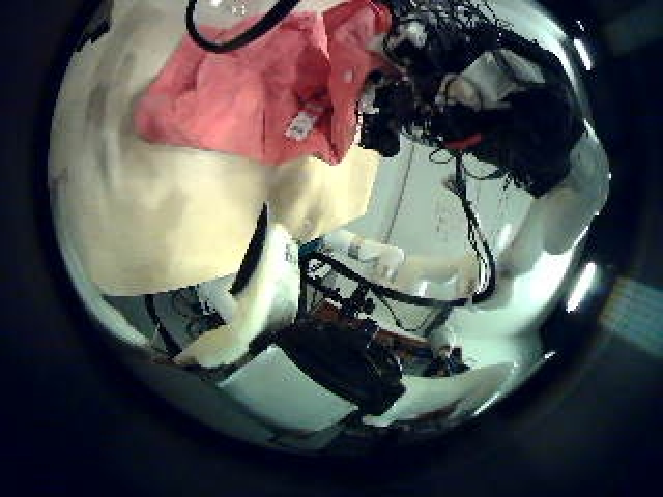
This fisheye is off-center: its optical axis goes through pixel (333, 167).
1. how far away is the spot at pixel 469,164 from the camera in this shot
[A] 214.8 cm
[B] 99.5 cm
B
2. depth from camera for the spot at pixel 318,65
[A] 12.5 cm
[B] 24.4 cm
B
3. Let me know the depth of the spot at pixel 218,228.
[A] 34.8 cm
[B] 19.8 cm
B
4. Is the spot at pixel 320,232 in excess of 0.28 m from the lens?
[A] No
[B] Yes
B
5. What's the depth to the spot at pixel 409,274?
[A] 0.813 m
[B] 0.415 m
B
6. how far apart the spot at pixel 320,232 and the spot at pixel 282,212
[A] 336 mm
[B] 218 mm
B
